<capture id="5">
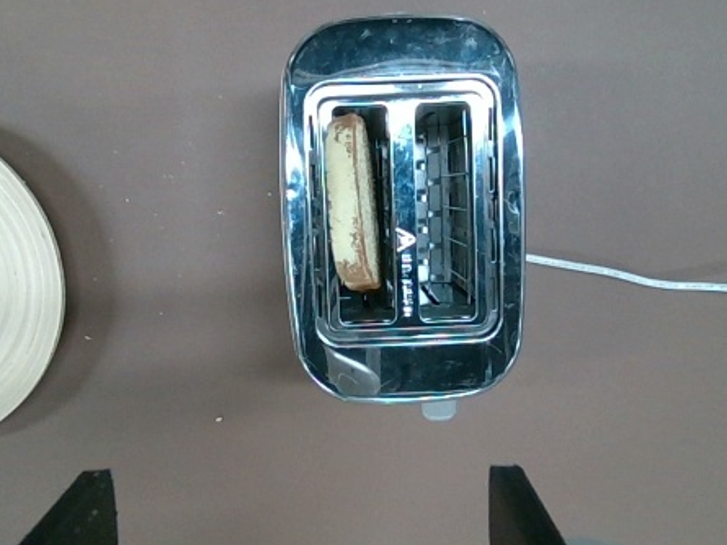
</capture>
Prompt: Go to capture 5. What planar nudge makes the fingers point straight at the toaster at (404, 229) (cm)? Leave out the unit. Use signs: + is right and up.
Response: 5.0, 4.4

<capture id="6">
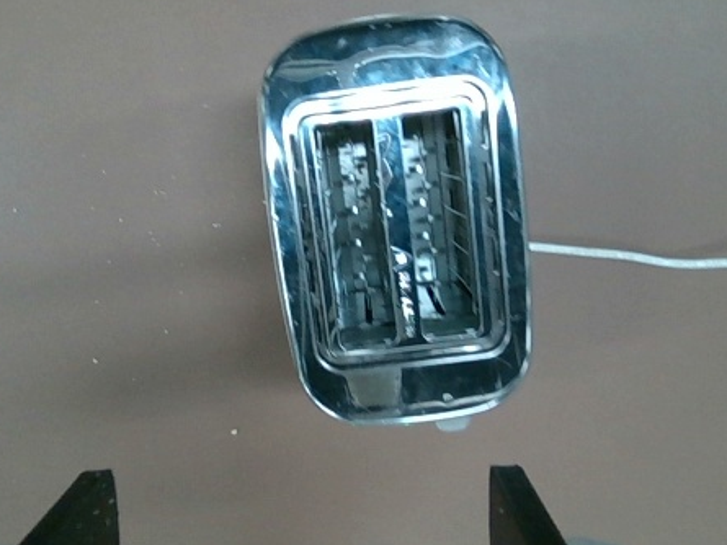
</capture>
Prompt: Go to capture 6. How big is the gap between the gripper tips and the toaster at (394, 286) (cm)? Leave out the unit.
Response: 23.0

